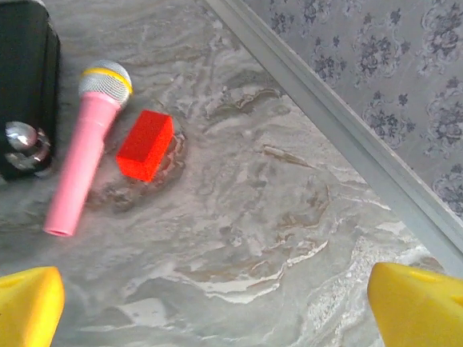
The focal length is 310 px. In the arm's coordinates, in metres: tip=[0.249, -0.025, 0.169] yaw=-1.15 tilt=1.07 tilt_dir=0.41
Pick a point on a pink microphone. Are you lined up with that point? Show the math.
Pink microphone: pixel (88, 150)
Going straight down, the gripper lands at: (216, 341)
Gap right in the image ~ -0.109 m
Gap up in the image ~ 0.145 m
Image right, in the arm's axes = (cos(yaw), sin(yaw)) = (cos(-1.15), sin(-1.15)) = (0.408, -0.913)
Image up, in the arm's axes = (-sin(yaw), cos(yaw)) = (0.913, 0.408)
Move = gap right * image right + gap up * image up = -0.109 * (0.408, -0.913) + 0.145 * (0.913, 0.408) = (0.088, 0.159) m
New position = tip + move = (0.249, -0.025) + (0.088, 0.159) = (0.337, 0.134) m
Length of the move = sqrt(0.088**2 + 0.159**2) = 0.182 m
Lined up (within 0.02 m)? 0.182 >= 0.02, so no
